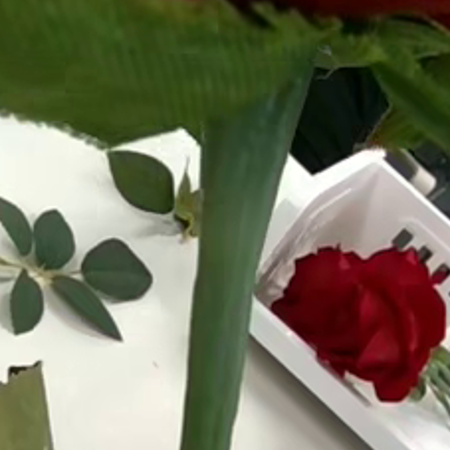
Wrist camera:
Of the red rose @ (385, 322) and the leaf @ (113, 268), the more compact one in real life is the leaf.
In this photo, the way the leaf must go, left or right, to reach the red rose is right.
